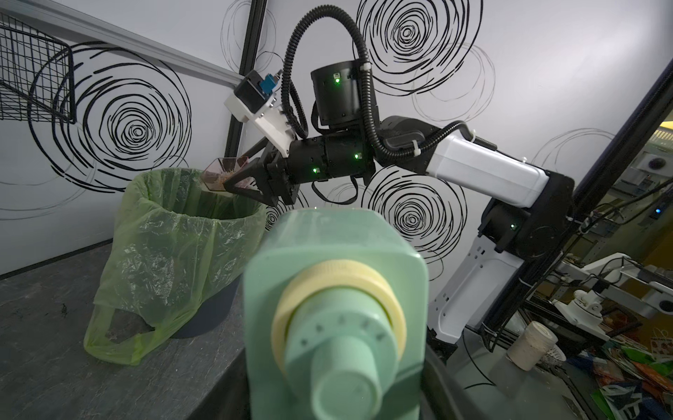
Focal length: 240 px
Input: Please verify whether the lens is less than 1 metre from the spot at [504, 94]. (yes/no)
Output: Yes
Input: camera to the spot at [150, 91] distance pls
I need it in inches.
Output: Approximately 21.6 inches
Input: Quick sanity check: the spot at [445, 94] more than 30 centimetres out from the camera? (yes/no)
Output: Yes
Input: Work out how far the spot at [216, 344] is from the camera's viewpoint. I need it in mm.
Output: Approximately 442 millimetres
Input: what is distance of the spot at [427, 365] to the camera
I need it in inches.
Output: Approximately 2.8 inches
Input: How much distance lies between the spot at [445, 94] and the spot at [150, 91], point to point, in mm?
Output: Approximately 735 millimetres
